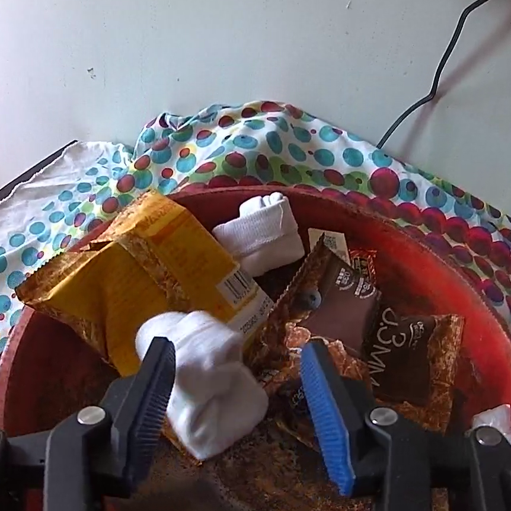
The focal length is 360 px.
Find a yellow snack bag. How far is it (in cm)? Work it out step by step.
Position in the image: (155, 260)
Edges: (96, 349), (214, 239)
Size in pixels = sqrt((214 - 96)**2 + (349 - 239)**2) = 161 px
Actual size ~ 8.9 cm
Depth = focal length * actual size / size in pixels = 360 * 8.9 / 161 = 19.9 cm
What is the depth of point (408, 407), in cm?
16.6
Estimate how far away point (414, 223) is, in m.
0.349
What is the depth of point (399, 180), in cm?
36.6
